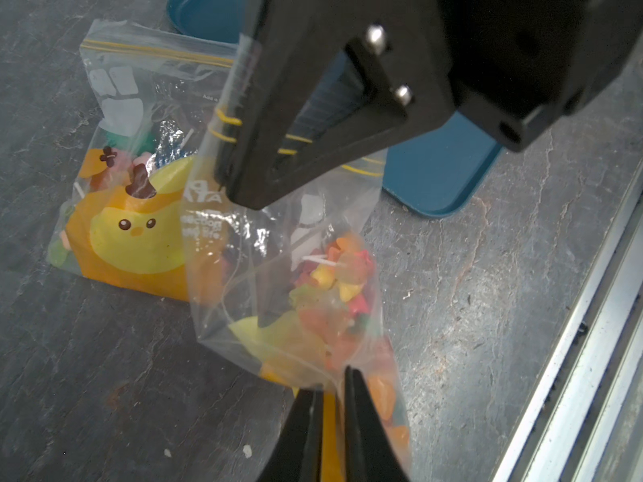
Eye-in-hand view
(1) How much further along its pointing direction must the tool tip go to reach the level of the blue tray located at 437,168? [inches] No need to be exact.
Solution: 8in
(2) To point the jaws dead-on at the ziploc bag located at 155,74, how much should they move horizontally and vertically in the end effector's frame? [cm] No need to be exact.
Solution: 14cm left, then 10cm up
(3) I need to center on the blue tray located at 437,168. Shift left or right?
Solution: Right
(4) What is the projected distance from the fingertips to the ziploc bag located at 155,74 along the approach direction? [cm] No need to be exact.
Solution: 19cm
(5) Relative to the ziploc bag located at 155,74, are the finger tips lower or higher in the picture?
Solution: Lower
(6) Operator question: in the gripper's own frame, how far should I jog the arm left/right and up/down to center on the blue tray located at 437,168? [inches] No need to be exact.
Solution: 4in right, then 1in up
